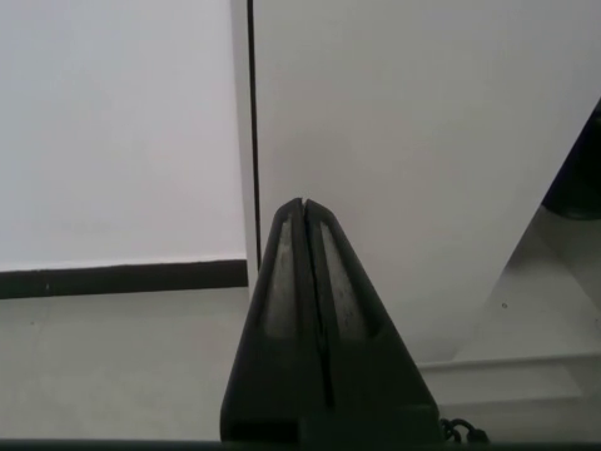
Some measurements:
please estimate depth for the surface at (485, 118)
Maybe 25.9 centimetres.
Find how much deeper the surface at (128, 322) is than the surface at (18, 189) in this image.
10.5 centimetres.
Now determine: the surface at (53, 393) or the surface at (371, 209), which is farther from the camera?
the surface at (53, 393)
Estimate depth: the surface at (492, 274).
That's 37.0 centimetres.
How far is the surface at (410, 157) from me, looking through this camera?
26.8 centimetres.
What distance separates the surface at (492, 274) from the surface at (410, 157)?
Roughly 16.5 centimetres in a straight line.
What's the as-the-crow-flies distance from the surface at (371, 209) to the surface at (18, 189)?
Estimated: 48.7 centimetres.
